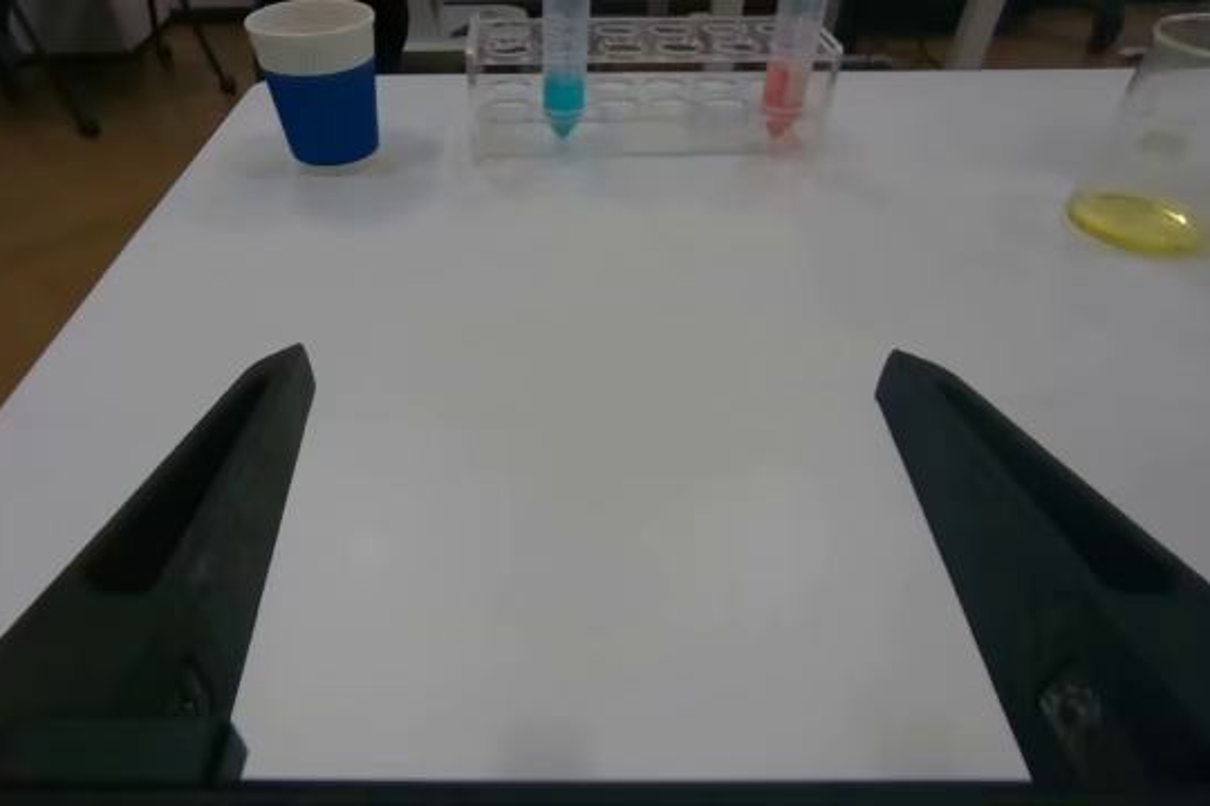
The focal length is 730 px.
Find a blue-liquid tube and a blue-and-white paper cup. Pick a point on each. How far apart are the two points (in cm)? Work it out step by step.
Blue-liquid tube: at (563, 32), depth ≈ 44.4 cm
Blue-and-white paper cup: at (339, 101), depth ≈ 44.6 cm
Gap across the image ≈ 14.5 cm
Depth gap = 44.6 − 44.4 = 0.2 cm
Straight-line distance = √(gap across the image² + depth gap²) = √(14.5² + 0.2²) = 14.5 cm
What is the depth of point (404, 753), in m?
0.217
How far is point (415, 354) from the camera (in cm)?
34.9
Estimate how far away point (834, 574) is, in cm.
26.1
